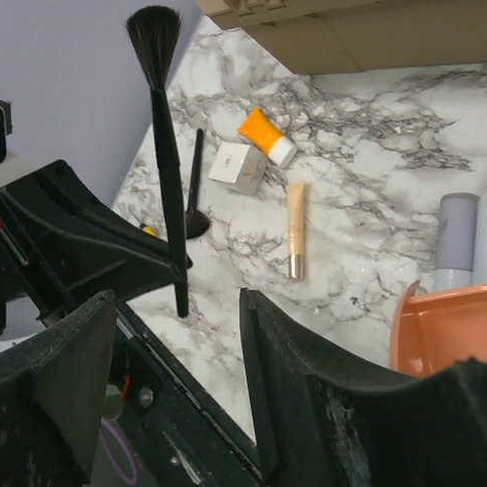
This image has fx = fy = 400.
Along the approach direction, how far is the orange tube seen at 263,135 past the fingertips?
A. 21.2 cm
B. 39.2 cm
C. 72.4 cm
B
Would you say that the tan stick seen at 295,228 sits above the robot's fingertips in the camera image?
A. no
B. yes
B
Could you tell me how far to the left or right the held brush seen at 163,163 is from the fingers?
0.9 cm to the left
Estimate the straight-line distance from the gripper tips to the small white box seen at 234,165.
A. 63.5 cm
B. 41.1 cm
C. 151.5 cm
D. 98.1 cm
B
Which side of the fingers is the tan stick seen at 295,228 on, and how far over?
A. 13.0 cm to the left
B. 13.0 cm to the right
B
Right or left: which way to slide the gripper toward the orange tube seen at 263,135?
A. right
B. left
A
